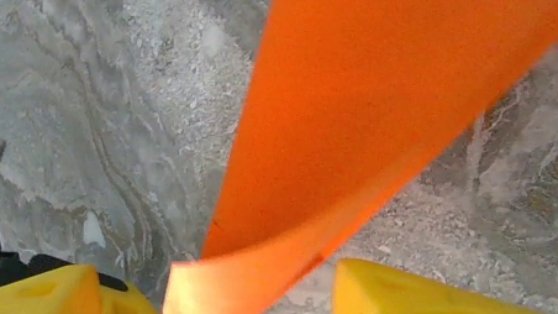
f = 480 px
Input: Sideways, where's the paper at (358, 104) compared to the fingertips?
Output: From here, 4.2 cm right.
Input: I'm the arm. In my wrist camera, how far is the paper at (358, 104) above or below where I'm pointing?
Output: Estimate: 1.2 cm up.
Input: How far ahead of the fingertips is the paper at (358, 104), measured along the gripper's pointing direction?
Output: That'd be 5.6 cm.
